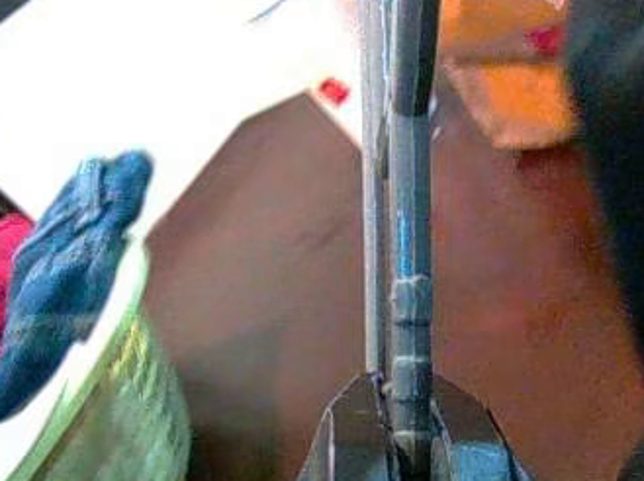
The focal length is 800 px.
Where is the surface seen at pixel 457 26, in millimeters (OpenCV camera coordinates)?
(52, -82, 309)

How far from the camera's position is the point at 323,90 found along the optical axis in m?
0.500

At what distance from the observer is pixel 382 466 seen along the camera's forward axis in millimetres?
79

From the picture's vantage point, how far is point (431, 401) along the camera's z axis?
0.294 feet

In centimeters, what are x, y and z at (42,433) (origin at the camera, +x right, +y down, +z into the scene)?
(-8.8, 6.1, 24.8)

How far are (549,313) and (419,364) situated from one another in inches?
8.19

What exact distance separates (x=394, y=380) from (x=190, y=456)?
0.306m

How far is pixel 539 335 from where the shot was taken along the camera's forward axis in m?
0.274

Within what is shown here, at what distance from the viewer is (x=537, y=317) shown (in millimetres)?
283

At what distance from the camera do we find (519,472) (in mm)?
77

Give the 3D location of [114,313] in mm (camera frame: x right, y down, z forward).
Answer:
(-78, 28, 301)

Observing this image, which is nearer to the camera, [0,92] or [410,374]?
[410,374]

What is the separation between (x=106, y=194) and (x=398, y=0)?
0.951 ft

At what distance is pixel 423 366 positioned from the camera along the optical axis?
0.280 feet

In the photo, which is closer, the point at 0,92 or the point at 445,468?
the point at 445,468

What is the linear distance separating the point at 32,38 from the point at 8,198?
175mm

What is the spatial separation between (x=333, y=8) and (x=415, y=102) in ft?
1.278

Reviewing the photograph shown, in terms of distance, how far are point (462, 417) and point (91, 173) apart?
1.001 ft

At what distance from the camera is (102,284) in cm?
32.4

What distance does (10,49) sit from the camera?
0.867 metres
